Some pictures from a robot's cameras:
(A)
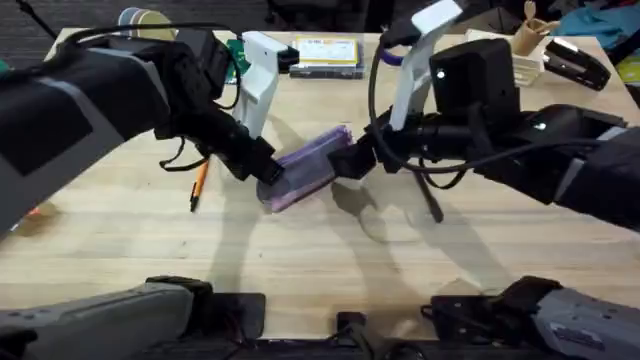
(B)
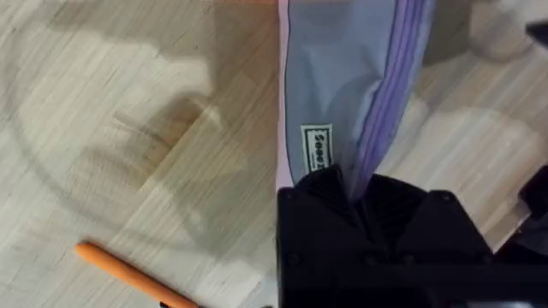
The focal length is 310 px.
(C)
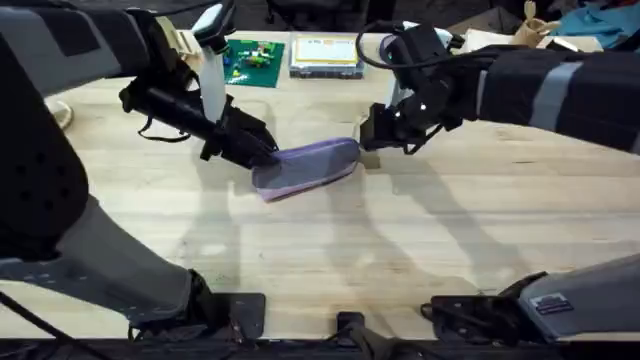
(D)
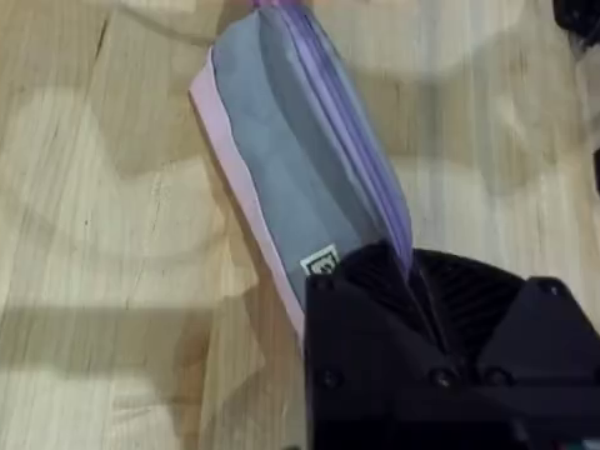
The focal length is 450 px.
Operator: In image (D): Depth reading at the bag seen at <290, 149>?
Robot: approx. 8.7in
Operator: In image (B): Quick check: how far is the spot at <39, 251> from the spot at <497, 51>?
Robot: approx. 16.6in
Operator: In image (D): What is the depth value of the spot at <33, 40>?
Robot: approx. 11.0in
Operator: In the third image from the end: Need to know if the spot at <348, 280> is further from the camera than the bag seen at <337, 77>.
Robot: nope
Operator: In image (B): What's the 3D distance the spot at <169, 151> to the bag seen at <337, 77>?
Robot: approx. 5.3in
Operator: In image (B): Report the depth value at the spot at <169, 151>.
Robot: approx. 9.3in
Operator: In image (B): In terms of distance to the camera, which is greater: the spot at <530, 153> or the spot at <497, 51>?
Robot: the spot at <530, 153>
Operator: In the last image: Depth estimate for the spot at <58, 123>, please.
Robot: approx. 10.6in
